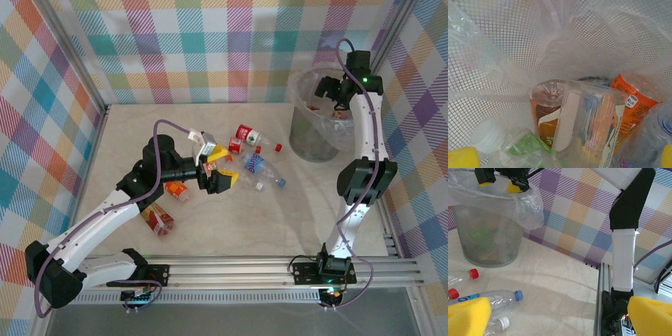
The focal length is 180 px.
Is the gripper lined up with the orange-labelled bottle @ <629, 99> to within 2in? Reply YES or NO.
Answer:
NO
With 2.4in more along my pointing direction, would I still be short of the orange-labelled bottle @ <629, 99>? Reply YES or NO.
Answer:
YES
